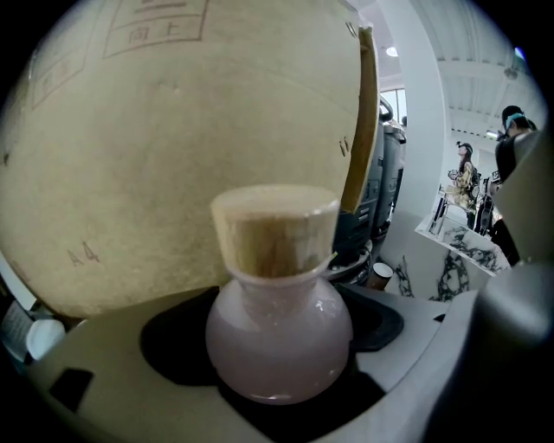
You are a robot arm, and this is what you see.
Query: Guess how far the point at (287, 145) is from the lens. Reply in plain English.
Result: In this image, the depth of the point at (287, 145) is roughly 7.7 centimetres.
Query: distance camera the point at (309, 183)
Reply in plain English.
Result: The camera sees the point at (309, 183) at a depth of 10.2 centimetres.
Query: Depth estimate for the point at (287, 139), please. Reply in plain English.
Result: In this image, the depth of the point at (287, 139) is roughly 7.5 centimetres.
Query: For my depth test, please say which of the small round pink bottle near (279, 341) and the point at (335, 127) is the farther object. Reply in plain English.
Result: Looking at the small round pink bottle near (279, 341) and the point at (335, 127), the one further back is the point at (335, 127).
